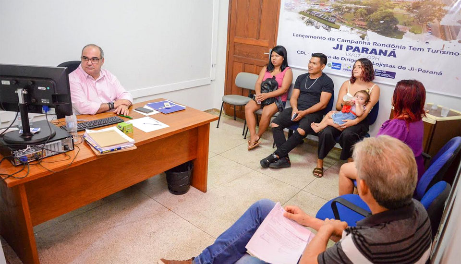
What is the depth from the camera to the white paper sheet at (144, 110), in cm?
254.6
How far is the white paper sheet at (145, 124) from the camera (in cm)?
227.3
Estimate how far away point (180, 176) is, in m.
2.688
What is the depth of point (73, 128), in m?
1.955
